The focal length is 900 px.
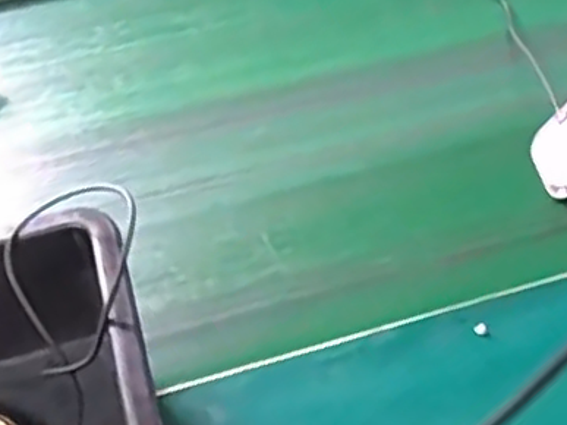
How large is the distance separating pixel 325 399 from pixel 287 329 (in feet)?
0.19

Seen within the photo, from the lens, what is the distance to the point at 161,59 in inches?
27.61

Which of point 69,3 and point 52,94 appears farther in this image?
point 69,3

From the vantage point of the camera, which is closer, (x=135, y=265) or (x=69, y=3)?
(x=135, y=265)

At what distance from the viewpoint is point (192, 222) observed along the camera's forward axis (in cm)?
58.2

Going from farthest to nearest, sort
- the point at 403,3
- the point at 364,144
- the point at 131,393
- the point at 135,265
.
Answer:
the point at 403,3
the point at 364,144
the point at 135,265
the point at 131,393

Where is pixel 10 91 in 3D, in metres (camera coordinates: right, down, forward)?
(-0.196, -0.087, 0.662)

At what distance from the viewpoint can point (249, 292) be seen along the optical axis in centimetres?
54.4

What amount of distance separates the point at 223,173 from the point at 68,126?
121 millimetres

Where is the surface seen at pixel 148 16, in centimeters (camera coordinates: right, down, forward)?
(-10.8, -15.7, 73.1)

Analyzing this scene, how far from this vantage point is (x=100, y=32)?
714mm

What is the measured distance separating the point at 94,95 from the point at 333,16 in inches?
7.79

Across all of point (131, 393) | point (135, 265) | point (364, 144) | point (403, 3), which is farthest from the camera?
point (403, 3)

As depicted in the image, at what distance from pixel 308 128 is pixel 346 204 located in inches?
3.17

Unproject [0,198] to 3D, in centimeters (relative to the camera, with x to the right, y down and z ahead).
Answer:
(-18.5, -0.9, 60.5)

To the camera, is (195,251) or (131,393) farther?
(195,251)

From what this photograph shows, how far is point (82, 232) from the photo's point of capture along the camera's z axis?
45.6 cm

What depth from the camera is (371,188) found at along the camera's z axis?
0.60m

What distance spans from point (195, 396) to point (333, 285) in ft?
0.36

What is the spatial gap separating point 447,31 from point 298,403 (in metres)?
0.34

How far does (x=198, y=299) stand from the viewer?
21.38 inches

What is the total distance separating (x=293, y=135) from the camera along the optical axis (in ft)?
2.10

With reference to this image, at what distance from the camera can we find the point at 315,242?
1.866 feet
